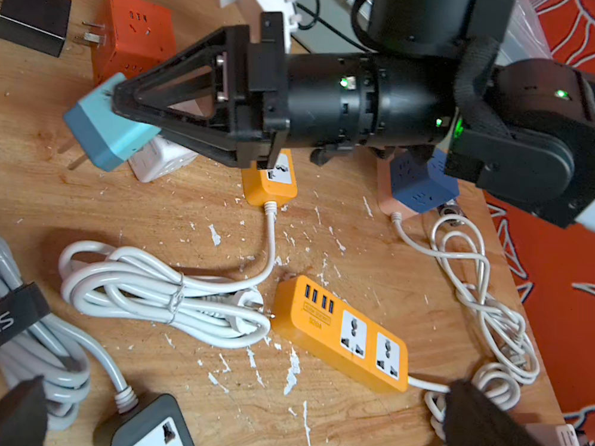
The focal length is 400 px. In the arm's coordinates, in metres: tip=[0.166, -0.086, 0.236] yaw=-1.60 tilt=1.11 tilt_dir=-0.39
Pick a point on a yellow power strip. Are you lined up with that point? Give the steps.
Yellow power strip: at (318, 322)
Where the gripper would land if it went straight down: (36, 410)
Gap right in the picture ≈ 0.224 m
Gap up in the picture ≈ 0.069 m
Picture right, in the arm's axes = (cos(yaw), sin(yaw)) = (cos(-1.60), sin(-1.60)) = (-0.029, -1.000)
Picture up, in the arm's axes = (-sin(yaw), cos(yaw)) = (1.000, -0.029)
Move = gap right × picture right + gap up × picture up = 0.224 × (-0.029, -1.000) + 0.069 × (1.000, -0.029) = (0.063, -0.226) m
Goal = tip + move = (0.166, -0.086) + (0.063, -0.226) = (0.229, -0.312) m
Distance to move = √(0.063² + (-0.226)²) = 0.235 m
Lined up (within 0.02 m)? 0.235 ≥ 0.02, so no
